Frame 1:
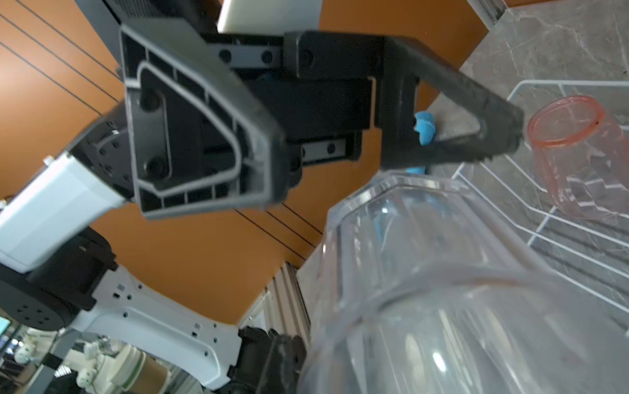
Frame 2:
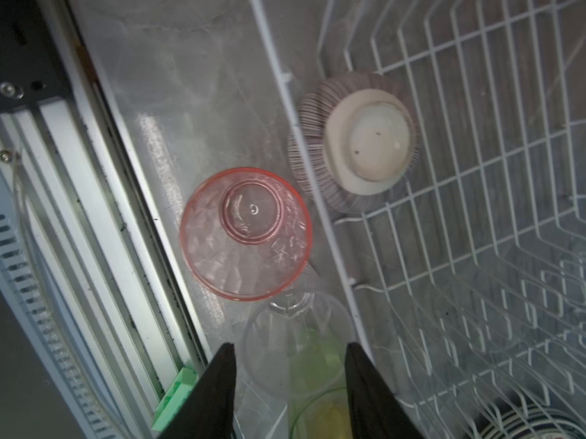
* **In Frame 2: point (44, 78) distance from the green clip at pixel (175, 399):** 11.6 inches
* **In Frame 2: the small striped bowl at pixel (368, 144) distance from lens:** 6.7 inches
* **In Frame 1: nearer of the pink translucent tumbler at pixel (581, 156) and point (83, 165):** point (83, 165)
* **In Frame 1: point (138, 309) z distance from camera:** 16.8 inches
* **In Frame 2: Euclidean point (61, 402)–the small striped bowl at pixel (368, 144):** 14.8 inches
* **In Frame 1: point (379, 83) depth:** 6.9 inches
